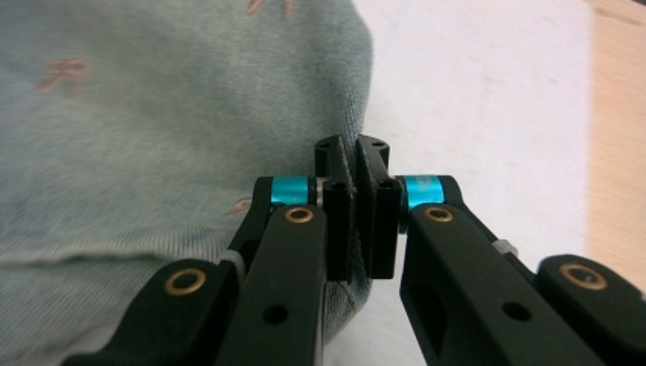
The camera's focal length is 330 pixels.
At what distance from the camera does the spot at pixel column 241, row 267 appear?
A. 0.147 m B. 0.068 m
B.
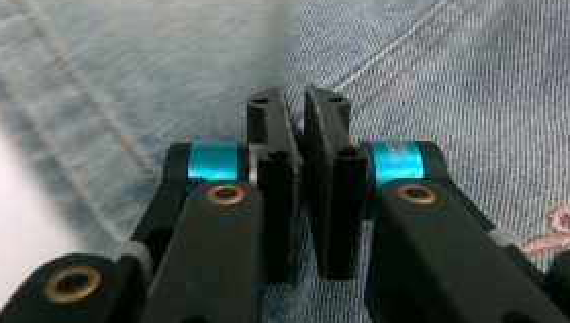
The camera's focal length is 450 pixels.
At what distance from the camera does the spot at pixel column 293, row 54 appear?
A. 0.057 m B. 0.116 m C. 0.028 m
B.
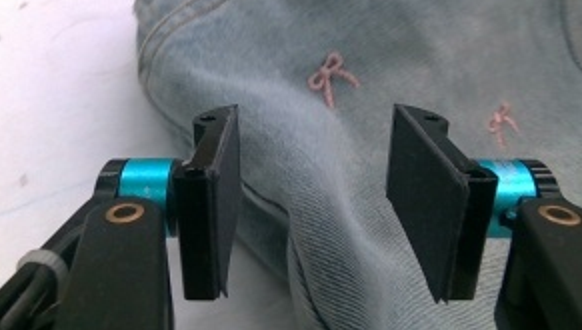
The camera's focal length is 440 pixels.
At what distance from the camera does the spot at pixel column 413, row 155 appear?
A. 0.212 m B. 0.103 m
B.
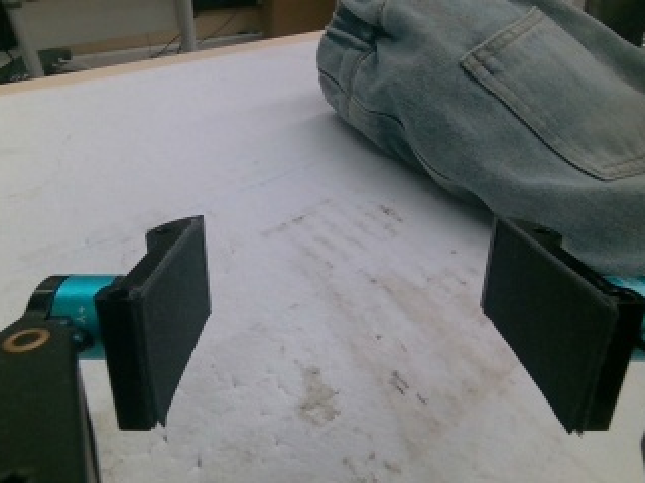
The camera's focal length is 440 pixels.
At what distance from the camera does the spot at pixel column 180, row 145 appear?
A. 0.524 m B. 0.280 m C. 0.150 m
B.
